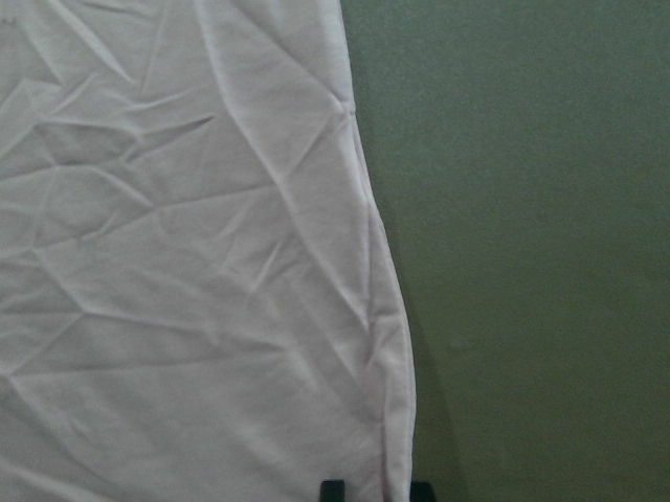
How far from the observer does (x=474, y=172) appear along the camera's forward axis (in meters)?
0.158

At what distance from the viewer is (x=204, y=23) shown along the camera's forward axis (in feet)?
0.546

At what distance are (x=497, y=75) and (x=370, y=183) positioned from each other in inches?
2.20

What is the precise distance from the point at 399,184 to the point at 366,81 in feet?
0.121

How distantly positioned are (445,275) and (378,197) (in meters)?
0.033

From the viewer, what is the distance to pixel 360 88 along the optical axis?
0.533 ft

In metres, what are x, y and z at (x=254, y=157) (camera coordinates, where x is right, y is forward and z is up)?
(-0.027, 0.161, 0.031)

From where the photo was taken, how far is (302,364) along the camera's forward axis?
0.506 feet

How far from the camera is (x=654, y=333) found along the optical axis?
0.151 m

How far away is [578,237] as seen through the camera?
155 mm

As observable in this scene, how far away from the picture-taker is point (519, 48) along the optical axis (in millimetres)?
161

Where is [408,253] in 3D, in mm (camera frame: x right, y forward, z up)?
(23, 156, -1)

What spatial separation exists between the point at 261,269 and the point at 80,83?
0.091m

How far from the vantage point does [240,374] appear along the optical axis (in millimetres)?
155

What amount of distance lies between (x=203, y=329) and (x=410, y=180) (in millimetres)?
83

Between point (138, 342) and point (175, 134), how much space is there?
0.230 ft

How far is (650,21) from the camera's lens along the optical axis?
160mm

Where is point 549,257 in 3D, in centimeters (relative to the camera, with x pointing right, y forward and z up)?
(6.8, 15.4, -0.3)
